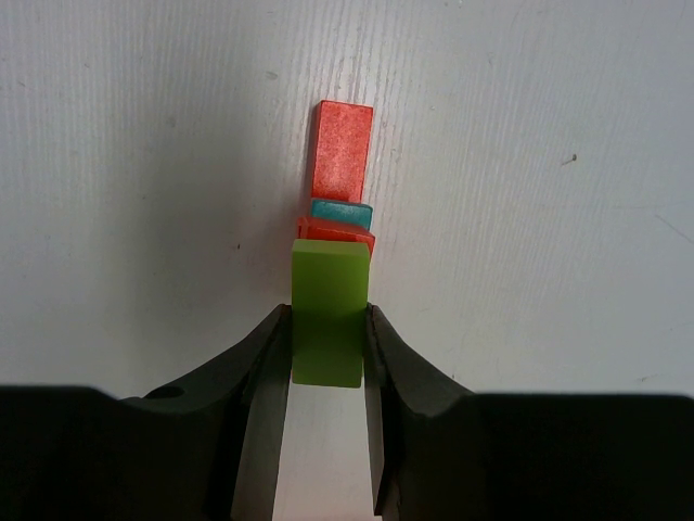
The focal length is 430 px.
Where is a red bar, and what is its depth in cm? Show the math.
Pixel: (343, 135)
Edges: (315, 148), (366, 155)
Apparent size = sqrt((366 - 315)^2 + (155 - 148)^2) = 51 px
True size ≈ 2.5 cm
Depth = focal length * true size / apparent size = 430 * 2.5 / 51 = 21.1 cm
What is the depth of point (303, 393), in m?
0.262
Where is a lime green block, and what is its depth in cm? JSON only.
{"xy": [329, 268], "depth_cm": 13.6}
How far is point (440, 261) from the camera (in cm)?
25.3
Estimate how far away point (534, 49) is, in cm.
22.8
